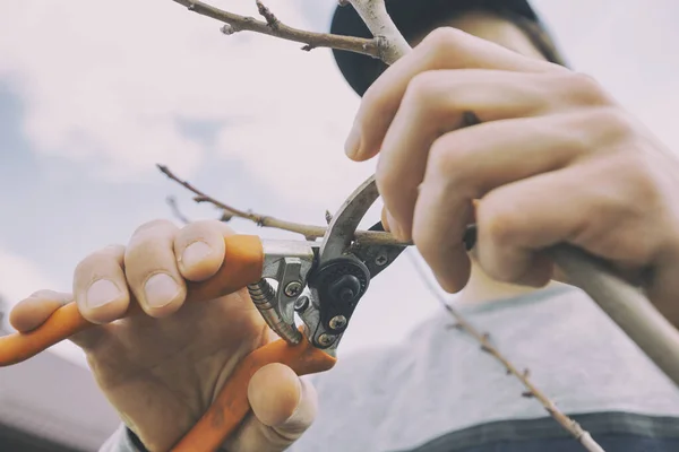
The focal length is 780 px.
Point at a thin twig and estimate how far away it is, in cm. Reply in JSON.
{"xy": [283, 224], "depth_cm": 37.5}
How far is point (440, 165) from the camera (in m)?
0.241
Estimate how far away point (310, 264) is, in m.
0.364
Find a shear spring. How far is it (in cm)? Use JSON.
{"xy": [271, 313], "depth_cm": 36.1}
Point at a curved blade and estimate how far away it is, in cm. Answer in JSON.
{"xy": [347, 220], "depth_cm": 35.6}
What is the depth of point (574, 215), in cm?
23.3
